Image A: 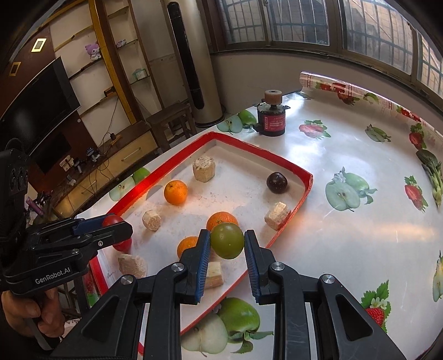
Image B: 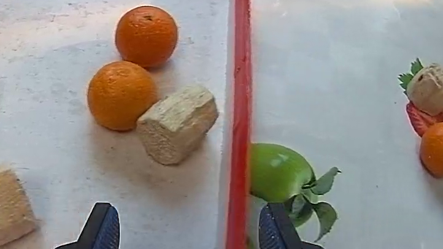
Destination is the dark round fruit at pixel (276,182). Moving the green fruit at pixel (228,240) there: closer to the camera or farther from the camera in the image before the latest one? farther
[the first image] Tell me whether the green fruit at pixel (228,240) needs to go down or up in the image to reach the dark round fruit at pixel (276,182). up
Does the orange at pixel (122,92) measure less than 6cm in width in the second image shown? yes
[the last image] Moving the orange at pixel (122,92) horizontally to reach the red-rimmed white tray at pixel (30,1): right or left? left
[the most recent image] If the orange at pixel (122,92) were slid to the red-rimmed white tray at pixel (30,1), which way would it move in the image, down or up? up
